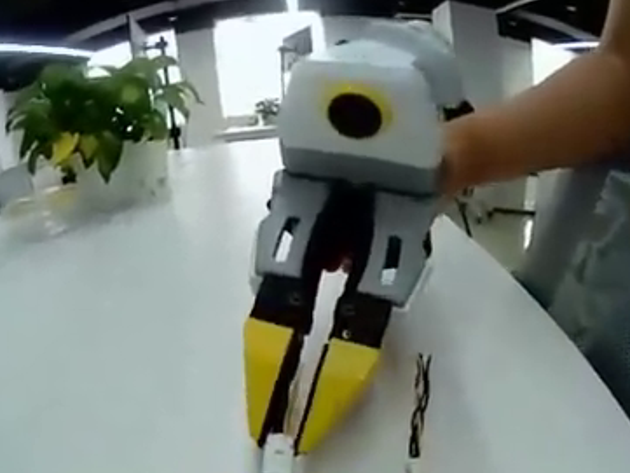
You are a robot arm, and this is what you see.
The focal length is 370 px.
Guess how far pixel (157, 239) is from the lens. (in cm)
Roughly 43.6 cm from the viewpoint.
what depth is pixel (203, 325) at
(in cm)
Depth: 24.8 cm.
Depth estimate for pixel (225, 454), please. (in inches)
The camera is 5.6 in from pixel (225, 454).
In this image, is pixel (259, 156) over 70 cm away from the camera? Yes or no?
yes
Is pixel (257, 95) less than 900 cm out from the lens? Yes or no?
yes
